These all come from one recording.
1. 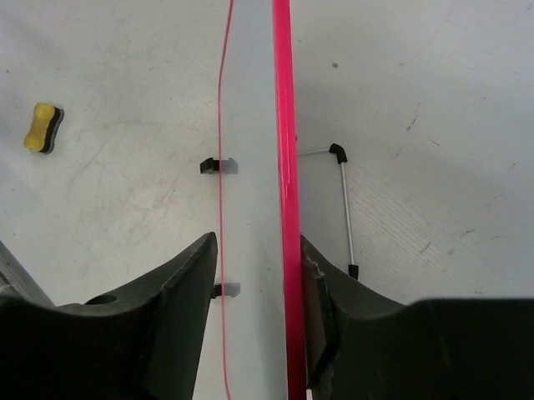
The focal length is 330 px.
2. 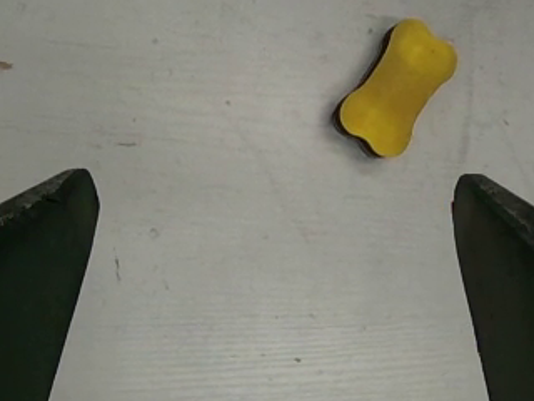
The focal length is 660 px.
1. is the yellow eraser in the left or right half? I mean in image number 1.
left
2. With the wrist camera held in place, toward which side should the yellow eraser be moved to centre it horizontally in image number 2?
left
